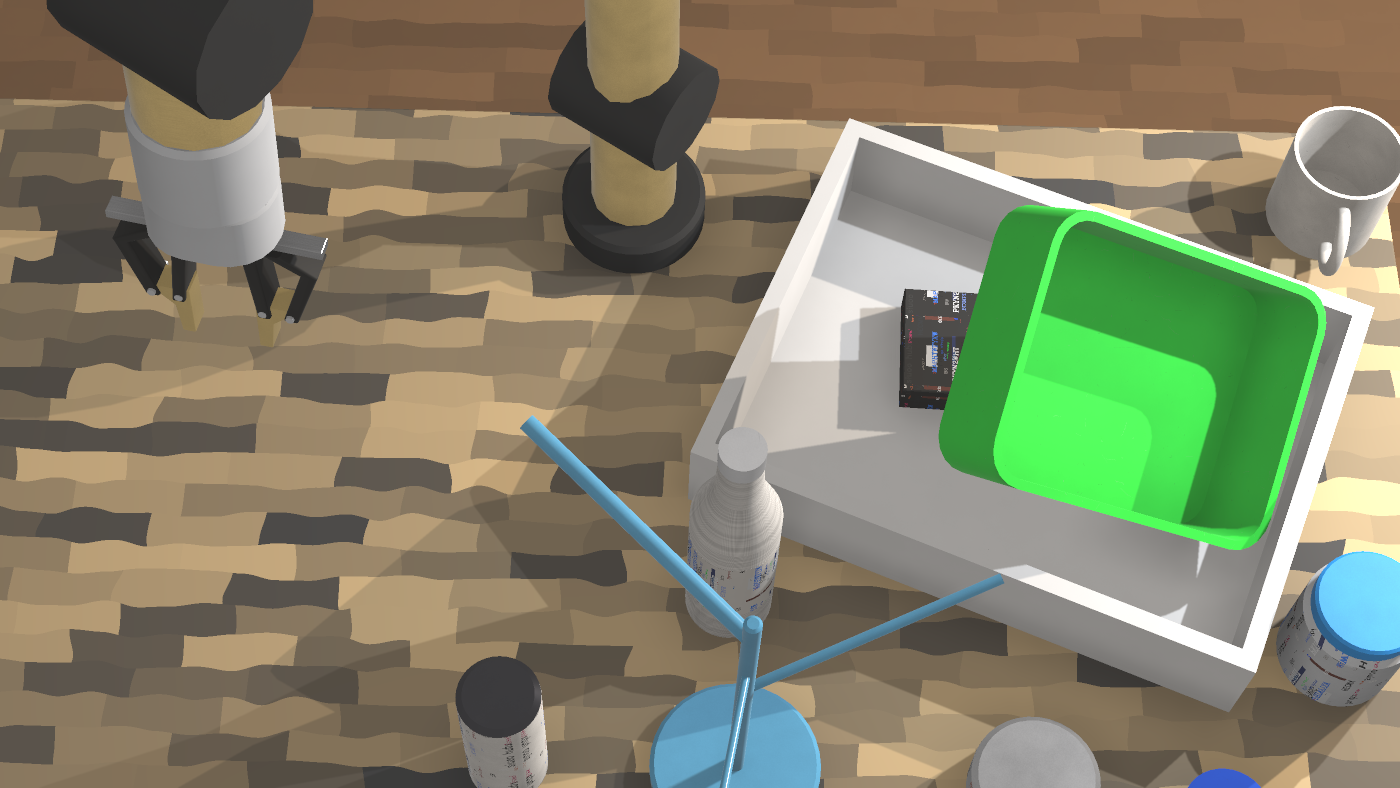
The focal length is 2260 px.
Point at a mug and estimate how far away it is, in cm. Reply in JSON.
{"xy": [1342, 166], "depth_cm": 172.8}
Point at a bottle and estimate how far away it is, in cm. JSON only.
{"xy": [735, 531], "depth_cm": 141.4}
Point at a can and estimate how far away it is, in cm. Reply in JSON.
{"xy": [502, 724], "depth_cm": 137.7}
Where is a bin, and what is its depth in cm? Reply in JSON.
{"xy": [1132, 375], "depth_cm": 155.5}
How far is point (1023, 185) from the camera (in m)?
1.642
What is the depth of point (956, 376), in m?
1.496
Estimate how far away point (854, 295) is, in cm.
167.8
